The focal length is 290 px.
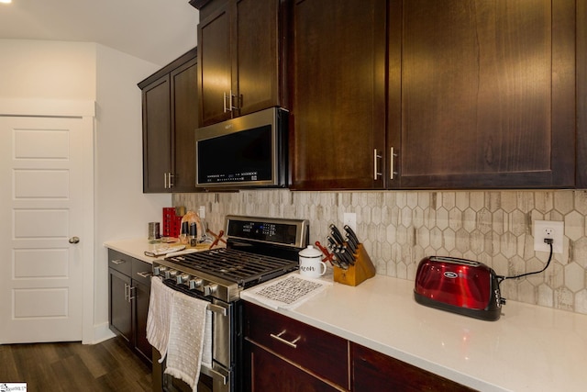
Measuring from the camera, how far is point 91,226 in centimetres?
252

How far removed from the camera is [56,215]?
8.16 feet

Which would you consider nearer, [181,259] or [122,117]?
[181,259]

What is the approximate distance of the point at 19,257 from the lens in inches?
97.0

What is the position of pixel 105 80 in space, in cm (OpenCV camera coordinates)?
(-169, -103, 260)

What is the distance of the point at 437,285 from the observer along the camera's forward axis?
111cm

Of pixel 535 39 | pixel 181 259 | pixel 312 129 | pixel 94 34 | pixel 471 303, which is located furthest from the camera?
pixel 94 34

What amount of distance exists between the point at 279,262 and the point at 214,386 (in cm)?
68

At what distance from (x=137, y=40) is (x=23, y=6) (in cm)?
71

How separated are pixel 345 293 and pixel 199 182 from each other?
3.85 feet

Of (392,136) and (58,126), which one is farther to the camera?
(58,126)

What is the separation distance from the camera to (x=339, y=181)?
129 cm

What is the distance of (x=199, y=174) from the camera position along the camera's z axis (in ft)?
6.26

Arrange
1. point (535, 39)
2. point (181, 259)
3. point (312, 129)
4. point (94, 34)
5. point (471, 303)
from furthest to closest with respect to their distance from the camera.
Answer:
point (94, 34)
point (181, 259)
point (312, 129)
point (471, 303)
point (535, 39)

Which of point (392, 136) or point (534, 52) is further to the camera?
point (392, 136)

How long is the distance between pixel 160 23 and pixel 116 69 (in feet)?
2.55

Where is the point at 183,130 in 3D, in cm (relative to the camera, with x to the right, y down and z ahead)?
(-87, -52, 230)

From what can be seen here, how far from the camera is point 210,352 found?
137 cm

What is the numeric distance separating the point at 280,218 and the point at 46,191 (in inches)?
82.8

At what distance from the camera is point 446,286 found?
3.57 feet

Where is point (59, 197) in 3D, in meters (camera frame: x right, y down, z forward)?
(-2.01, 0.02, 2.49)

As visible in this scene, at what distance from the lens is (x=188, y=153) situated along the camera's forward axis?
226 centimetres

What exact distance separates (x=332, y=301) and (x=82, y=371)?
2.14 meters
